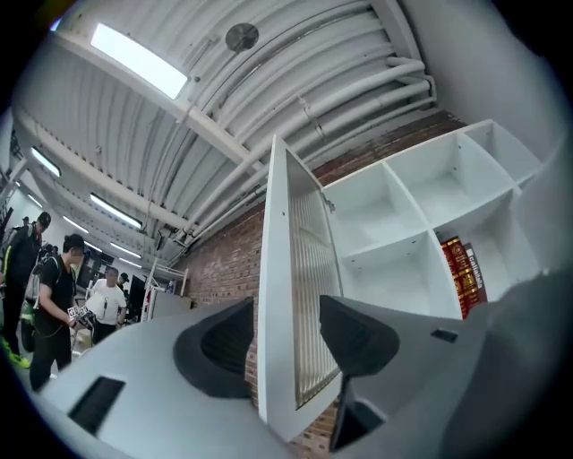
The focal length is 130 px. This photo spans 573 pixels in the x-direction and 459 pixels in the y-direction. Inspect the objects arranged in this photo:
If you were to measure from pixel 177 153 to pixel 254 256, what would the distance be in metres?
1.557

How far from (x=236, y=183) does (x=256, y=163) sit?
0.297 m

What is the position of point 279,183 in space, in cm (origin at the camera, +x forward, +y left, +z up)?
(25.6, 1.5, 9.2)

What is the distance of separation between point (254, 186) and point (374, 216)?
3.708 ft

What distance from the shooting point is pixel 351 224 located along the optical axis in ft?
2.114

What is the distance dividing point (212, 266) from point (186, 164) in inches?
54.43

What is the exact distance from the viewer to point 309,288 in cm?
18.2

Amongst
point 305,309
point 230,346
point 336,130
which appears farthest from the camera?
point 336,130

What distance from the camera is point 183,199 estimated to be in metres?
1.890

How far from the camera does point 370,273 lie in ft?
1.655

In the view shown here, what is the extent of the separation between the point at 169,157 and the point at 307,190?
1.933 metres

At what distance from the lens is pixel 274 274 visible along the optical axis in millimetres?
157

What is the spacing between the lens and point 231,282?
1.235 m

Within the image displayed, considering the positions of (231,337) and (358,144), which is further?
(358,144)

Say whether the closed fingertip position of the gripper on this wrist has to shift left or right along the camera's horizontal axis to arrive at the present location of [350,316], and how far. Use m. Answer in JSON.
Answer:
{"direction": "right", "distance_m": 0.024}

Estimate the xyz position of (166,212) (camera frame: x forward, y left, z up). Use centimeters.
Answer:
(201.0, 225.4, 33.7)

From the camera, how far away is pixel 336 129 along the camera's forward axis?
81.8 centimetres

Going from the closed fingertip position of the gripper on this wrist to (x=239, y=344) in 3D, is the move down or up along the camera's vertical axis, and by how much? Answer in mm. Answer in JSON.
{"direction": "down", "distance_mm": 19}

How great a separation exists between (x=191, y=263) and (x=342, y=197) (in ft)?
9.779

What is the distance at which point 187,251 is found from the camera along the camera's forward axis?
2.827 meters

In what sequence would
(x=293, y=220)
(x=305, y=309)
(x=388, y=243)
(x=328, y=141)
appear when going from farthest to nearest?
(x=328, y=141) → (x=388, y=243) → (x=293, y=220) → (x=305, y=309)

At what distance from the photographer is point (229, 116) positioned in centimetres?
101.1

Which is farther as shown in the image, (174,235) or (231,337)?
(174,235)

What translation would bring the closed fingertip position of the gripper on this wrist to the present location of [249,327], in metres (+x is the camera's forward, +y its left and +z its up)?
(-0.030, 0.034, -0.015)

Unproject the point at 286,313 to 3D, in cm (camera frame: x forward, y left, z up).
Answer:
(14.7, 0.2, -9.9)

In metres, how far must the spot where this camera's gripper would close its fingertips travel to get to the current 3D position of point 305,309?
0.077

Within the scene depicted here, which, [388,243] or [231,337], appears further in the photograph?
[388,243]
